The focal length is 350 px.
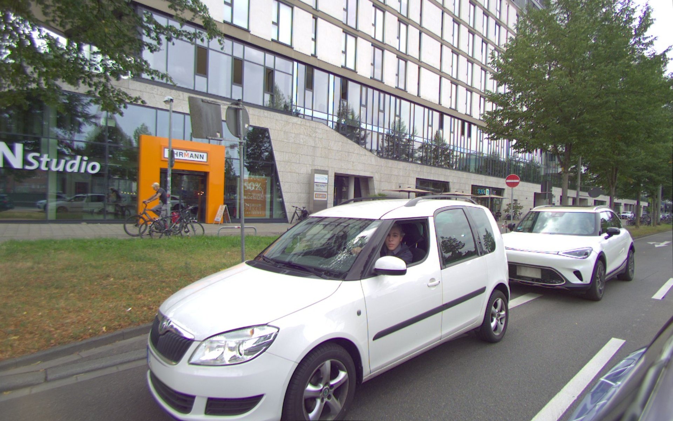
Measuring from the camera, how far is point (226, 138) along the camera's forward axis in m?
5.68

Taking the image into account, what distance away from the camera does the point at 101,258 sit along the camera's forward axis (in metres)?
7.49

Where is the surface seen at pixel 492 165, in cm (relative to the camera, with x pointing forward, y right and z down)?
(4008, 1848, -455)

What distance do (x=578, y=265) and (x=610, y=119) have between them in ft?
37.2

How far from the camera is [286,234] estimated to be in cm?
366

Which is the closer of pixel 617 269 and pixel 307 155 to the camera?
pixel 617 269

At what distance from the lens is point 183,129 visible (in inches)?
690

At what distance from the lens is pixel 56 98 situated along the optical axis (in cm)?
663

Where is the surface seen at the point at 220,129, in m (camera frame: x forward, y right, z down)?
(5.57, -1.79, -1.19)

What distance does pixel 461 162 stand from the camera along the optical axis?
35.5 meters

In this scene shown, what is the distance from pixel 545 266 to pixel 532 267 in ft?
0.67

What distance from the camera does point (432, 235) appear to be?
3347mm

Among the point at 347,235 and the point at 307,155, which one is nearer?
the point at 347,235

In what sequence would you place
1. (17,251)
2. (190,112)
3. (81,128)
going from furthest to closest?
(81,128), (17,251), (190,112)

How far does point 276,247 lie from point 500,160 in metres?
42.9

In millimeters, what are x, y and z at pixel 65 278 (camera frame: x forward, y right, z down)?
(5738, -4388, 1135)

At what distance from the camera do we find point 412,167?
97.9ft

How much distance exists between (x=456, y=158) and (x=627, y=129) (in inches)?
786

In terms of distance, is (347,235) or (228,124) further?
(228,124)

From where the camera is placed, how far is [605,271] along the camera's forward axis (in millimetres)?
5943

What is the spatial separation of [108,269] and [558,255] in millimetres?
7899

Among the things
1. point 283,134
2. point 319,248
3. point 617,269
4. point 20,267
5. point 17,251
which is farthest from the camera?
point 283,134

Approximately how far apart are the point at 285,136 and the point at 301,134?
129cm
